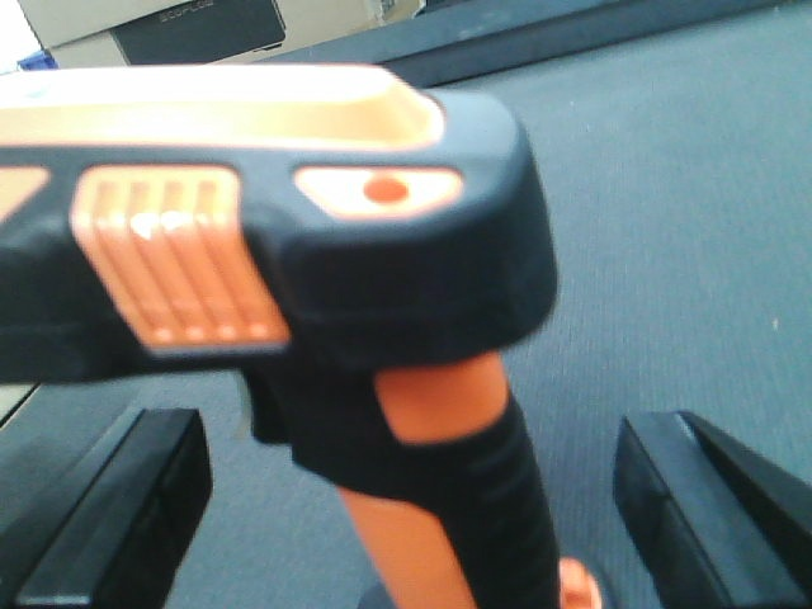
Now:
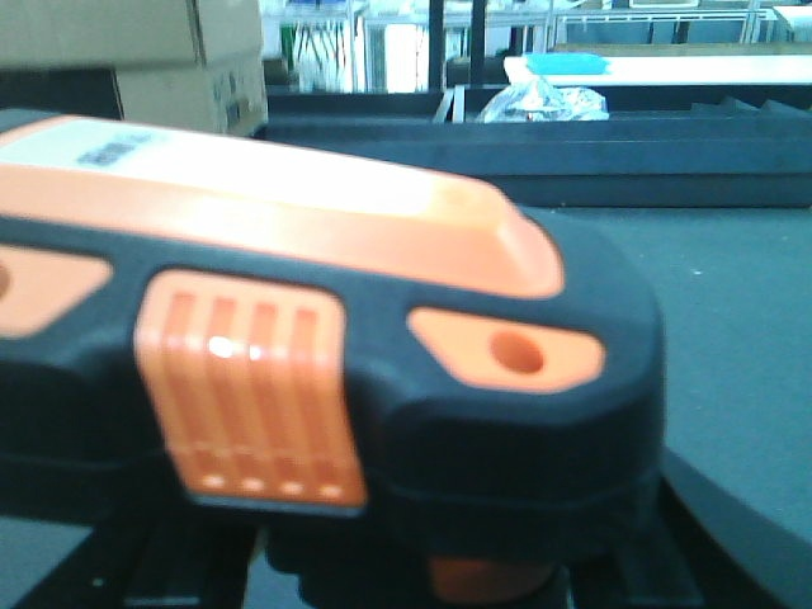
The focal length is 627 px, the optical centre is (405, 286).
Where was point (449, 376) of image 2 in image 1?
moved
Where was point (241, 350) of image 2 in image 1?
moved
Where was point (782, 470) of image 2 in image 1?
out of view
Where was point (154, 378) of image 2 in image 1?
moved
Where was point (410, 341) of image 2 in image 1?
moved
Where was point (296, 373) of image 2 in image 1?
moved
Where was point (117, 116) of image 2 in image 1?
[277, 20]
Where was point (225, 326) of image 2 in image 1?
moved
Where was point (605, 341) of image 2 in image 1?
moved
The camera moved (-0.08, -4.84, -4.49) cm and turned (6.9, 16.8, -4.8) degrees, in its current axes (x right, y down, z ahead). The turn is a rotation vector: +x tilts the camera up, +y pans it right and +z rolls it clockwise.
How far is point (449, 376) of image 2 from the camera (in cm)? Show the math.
Same point in image 1: it moved, so can't triangulate
Depth ≈ 6.1 cm
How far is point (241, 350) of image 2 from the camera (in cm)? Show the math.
Same point in image 1: it moved, so can't triangulate
Depth ≈ 6.2 cm
